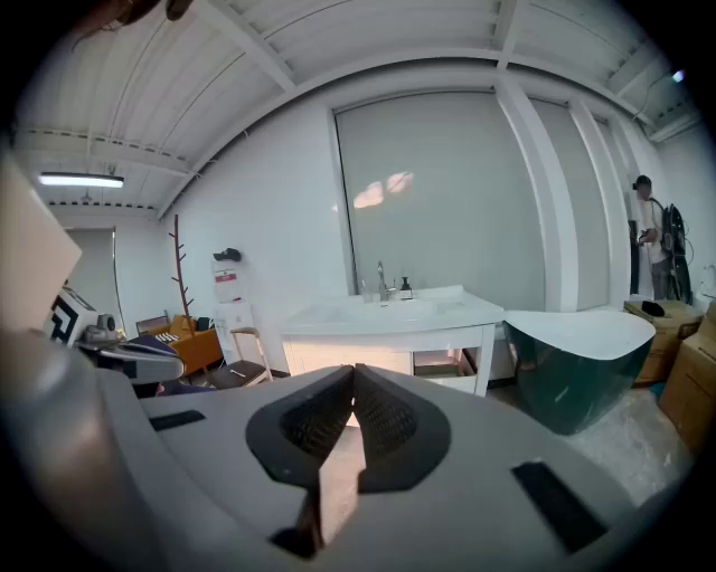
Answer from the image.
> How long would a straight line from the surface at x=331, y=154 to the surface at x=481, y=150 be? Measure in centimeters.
Somewhere around 119.5 centimeters.
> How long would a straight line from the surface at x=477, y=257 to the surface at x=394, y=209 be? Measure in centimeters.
Somewhere around 71.0 centimeters.
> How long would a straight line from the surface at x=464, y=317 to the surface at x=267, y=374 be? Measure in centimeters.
Somewhere around 123.6 centimeters.
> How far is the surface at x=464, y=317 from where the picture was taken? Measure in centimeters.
Around 57.9 centimeters.
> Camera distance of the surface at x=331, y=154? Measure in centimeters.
I'd say 114.2 centimeters.
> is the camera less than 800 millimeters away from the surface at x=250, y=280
No
